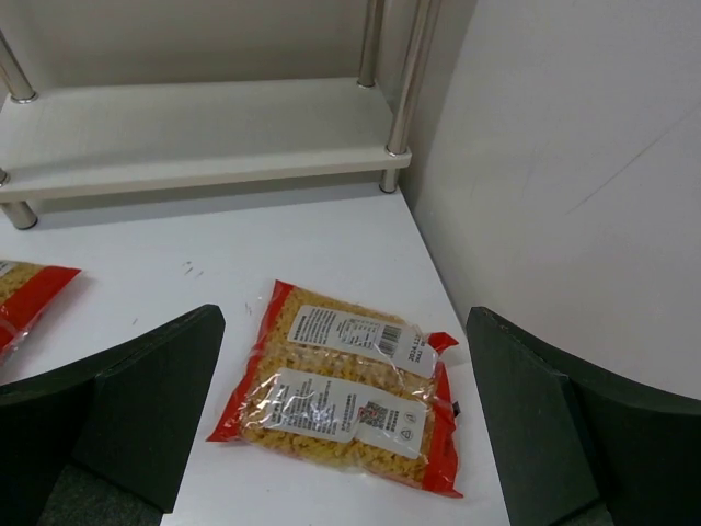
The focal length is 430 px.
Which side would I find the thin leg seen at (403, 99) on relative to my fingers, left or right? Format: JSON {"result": "right"}
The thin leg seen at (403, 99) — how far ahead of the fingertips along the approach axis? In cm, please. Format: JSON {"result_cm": 38.4}
